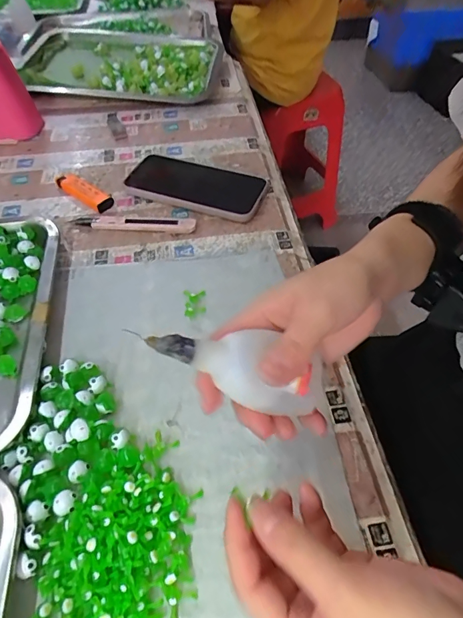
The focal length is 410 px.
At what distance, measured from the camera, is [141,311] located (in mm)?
379

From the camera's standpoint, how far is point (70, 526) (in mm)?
250

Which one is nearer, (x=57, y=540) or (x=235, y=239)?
(x=57, y=540)

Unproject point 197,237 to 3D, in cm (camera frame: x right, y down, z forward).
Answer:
(-3.6, -7.7, 44.5)

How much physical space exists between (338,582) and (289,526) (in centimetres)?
3.0

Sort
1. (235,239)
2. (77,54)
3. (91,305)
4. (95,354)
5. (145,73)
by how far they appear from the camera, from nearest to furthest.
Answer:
(95,354)
(91,305)
(235,239)
(145,73)
(77,54)

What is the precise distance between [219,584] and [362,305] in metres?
0.19

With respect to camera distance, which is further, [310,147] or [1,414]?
[310,147]

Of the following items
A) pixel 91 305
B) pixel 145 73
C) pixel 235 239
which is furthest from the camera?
pixel 145 73

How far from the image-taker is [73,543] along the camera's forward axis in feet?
0.81

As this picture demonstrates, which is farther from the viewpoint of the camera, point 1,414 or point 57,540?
point 1,414

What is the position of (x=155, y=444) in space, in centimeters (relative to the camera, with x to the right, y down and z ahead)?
(-5.5, 9.9, 30.0)

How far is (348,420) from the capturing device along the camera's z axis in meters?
0.31

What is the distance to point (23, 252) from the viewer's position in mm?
422

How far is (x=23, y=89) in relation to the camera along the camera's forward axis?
0.60m

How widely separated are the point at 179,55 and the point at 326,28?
64.7 centimetres

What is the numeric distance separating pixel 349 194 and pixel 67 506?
1855 millimetres

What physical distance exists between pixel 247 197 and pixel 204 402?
298 millimetres

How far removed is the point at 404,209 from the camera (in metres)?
0.30

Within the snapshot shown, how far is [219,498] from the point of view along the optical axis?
0.28 meters

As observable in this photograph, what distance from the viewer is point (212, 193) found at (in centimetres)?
47.6

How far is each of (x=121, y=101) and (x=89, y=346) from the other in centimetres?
43.5

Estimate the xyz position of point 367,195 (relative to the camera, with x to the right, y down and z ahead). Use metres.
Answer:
(0.606, -0.504, 1.838)
